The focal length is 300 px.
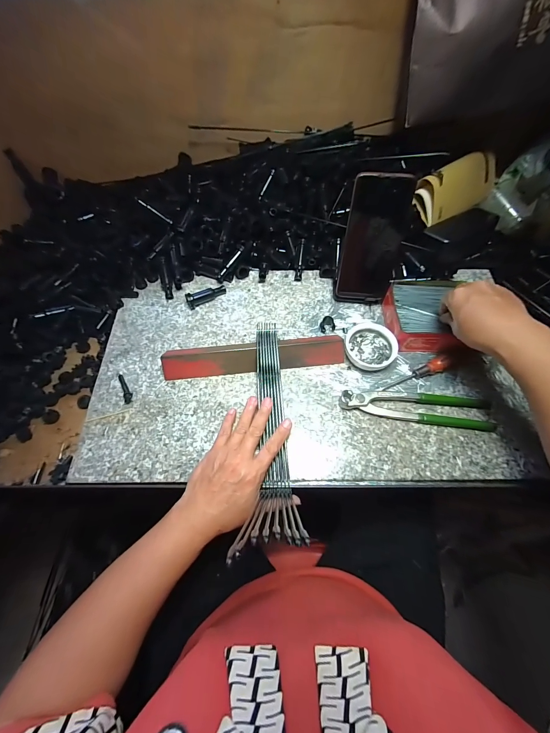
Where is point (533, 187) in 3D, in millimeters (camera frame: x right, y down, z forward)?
(455, -315, 519)

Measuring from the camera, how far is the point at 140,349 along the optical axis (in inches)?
17.82

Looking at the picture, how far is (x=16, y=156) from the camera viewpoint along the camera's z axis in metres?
0.590

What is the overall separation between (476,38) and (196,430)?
62.4 cm

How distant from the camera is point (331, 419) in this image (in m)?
0.400

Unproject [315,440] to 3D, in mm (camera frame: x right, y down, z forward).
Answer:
(53, 96, 385)

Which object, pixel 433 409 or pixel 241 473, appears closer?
pixel 241 473

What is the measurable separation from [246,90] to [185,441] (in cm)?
58.6

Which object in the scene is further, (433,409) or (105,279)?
(105,279)

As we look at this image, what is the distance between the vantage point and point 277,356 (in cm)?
41.7

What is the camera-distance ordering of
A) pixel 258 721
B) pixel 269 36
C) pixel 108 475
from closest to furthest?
pixel 258 721
pixel 108 475
pixel 269 36

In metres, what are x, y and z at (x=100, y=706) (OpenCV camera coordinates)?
(-0.143, 0.279, 0.242)

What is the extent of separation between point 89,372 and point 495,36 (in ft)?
2.363

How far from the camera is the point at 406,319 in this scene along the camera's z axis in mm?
439

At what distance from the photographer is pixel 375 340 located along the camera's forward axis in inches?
17.69

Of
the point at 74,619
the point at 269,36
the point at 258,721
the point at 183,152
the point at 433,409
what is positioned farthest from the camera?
the point at 183,152

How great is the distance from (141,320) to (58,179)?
43.8 centimetres

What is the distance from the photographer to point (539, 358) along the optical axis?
29.1 centimetres

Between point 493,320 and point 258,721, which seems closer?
point 258,721

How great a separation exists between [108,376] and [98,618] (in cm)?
28.1

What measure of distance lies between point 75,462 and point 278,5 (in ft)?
2.267

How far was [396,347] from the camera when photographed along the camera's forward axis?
0.423 meters

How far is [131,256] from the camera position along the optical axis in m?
0.491
